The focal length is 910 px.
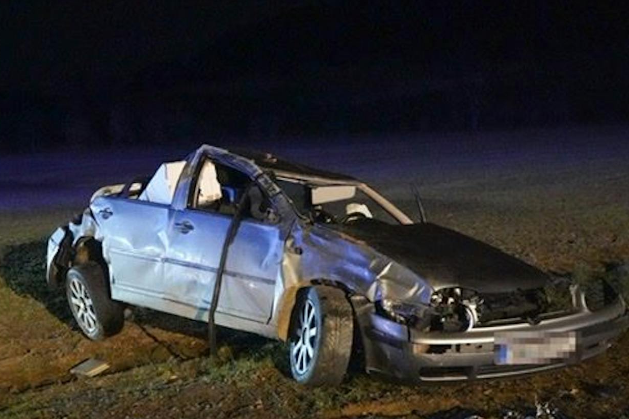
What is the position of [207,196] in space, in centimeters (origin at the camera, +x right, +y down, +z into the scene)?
(-79, -9, 674)

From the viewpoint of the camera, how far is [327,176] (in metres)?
6.50

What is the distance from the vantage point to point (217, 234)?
607 cm

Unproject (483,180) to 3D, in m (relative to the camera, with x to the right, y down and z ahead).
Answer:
(3.21, -0.55, 17.30)

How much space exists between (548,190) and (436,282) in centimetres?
1080

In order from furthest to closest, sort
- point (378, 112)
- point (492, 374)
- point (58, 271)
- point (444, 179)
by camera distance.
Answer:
point (378, 112) → point (444, 179) → point (58, 271) → point (492, 374)

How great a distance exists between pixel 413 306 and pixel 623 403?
1.29 metres

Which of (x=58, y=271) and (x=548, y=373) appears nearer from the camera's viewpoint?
(x=548, y=373)

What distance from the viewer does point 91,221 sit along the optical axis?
7281 millimetres

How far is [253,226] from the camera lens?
5871 mm

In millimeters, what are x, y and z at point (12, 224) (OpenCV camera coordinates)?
(-4395, 225, 13437)

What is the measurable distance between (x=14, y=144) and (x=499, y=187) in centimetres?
2355

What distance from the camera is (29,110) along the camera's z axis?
4098 centimetres

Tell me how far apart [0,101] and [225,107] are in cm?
1074

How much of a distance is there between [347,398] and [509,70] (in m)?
45.9

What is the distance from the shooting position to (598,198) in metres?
14.0

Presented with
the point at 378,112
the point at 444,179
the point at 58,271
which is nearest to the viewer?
the point at 58,271

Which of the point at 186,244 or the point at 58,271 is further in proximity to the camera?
the point at 58,271

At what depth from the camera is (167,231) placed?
255 inches

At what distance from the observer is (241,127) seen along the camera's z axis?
124 feet

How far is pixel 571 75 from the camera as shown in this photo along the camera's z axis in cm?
4690

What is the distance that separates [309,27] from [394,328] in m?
69.2
